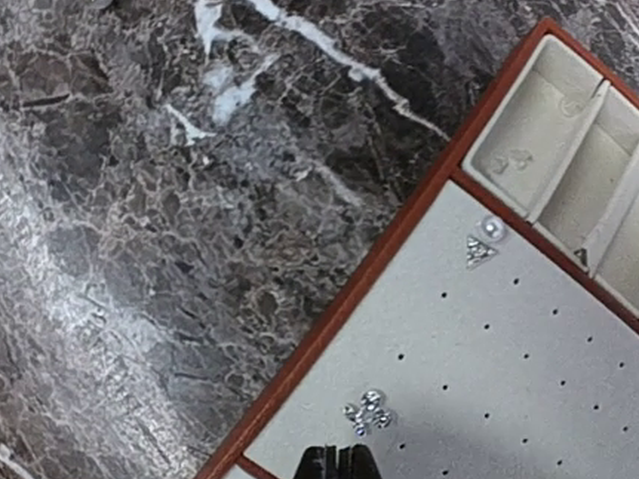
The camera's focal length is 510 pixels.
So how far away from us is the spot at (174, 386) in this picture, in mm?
140 millimeters
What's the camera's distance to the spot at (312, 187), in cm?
14.7 centimeters
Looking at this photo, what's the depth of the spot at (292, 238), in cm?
14.6 centimeters
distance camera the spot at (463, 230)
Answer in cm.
12.6 centimeters
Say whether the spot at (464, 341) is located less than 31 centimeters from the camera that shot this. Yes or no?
yes
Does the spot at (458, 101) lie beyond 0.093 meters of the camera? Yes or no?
yes
